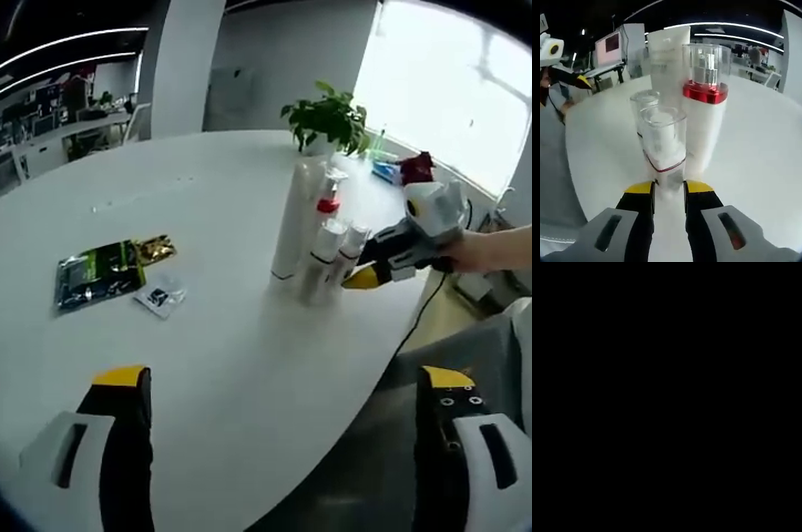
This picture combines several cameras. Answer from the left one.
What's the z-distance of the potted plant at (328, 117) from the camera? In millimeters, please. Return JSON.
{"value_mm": 773}
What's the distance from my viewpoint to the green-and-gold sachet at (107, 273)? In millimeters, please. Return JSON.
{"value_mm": 297}
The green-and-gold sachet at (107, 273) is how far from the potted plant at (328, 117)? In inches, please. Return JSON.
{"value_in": 35.8}
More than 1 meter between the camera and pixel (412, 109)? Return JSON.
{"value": true}
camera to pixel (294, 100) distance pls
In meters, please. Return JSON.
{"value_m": 2.249}
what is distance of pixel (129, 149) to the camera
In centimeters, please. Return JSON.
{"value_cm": 77.8}
